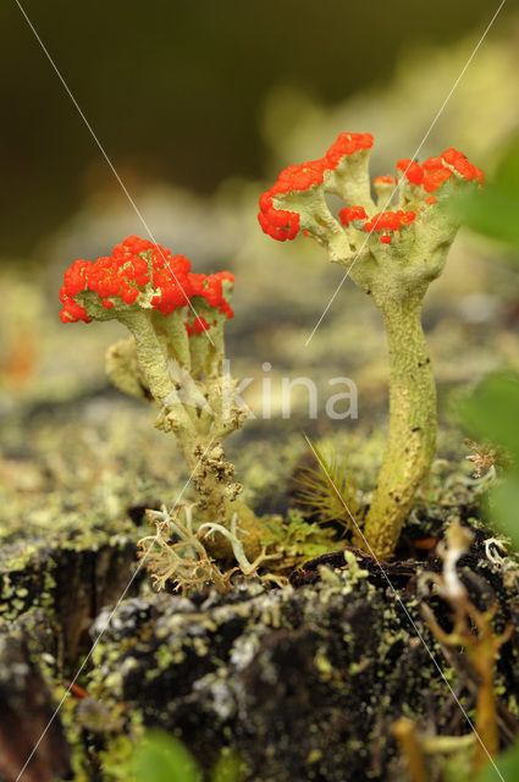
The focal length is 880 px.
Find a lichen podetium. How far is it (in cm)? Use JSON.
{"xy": [386, 280], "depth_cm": 4.2}
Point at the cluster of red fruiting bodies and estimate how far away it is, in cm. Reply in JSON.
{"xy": [331, 160], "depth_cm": 4.1}
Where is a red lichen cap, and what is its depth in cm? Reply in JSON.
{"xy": [136, 277], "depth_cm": 3.9}
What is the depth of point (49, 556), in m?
0.047
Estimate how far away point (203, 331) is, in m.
0.044
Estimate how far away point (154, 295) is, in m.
0.040
